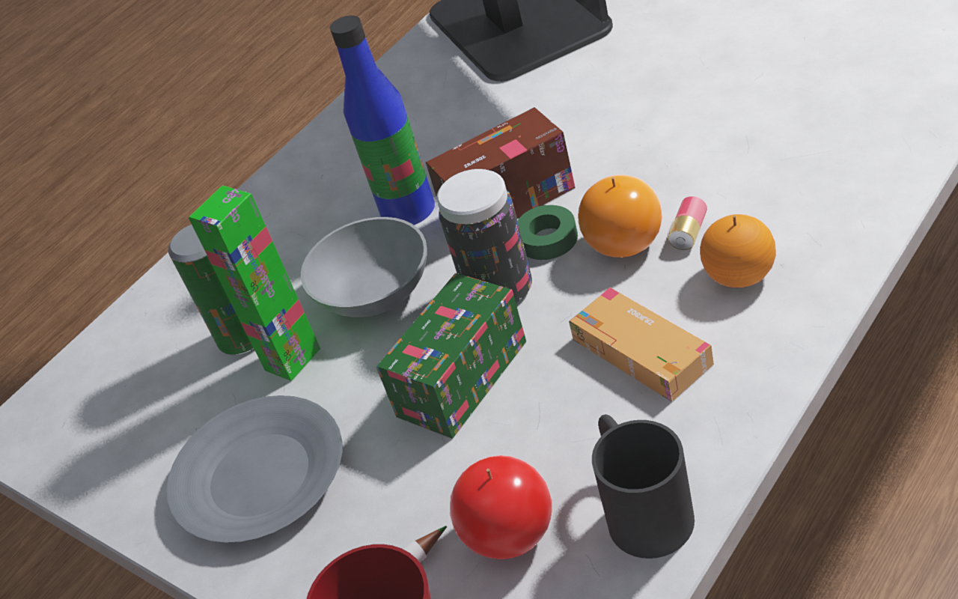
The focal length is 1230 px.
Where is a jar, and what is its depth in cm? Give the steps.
Location: (483, 230)
Edges: (465, 171), (495, 284)
Span in the image = √((495 - 465)² + (284 - 171)²) = 117 px
Real span ≈ 10.8 cm
Distance from the camera = focal length · real span / span in the image = 1230 · 10.8 / 117 = 113.5 cm
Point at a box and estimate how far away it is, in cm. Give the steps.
Location: (255, 281)
Edges: (228, 297), (284, 269)
Span in the image = √((284 - 228)² + (297 - 269)²) = 63 px
Real span ≈ 5.6 cm
Distance from the camera = focal length · real span / span in the image = 1230 · 5.6 / 63 = 109.3 cm
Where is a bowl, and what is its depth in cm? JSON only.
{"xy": [365, 266], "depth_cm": 125.6}
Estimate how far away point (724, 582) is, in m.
1.665
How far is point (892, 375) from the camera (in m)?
1.853
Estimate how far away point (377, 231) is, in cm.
125.4
